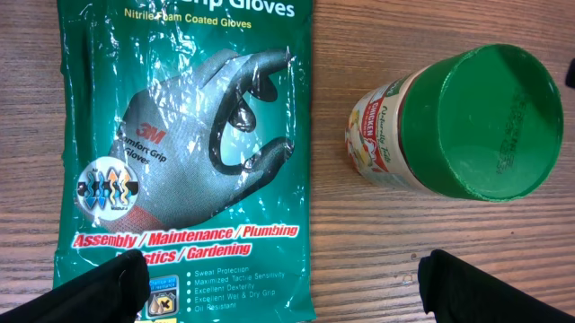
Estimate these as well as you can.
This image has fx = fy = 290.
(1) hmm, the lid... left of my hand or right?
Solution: Right
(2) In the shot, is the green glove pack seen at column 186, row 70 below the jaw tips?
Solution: No
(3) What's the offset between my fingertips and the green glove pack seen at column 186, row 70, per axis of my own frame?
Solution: Left by 2.1 in; up by 1.9 in; forward by 3.4 in
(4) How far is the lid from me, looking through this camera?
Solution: About 4.6 in
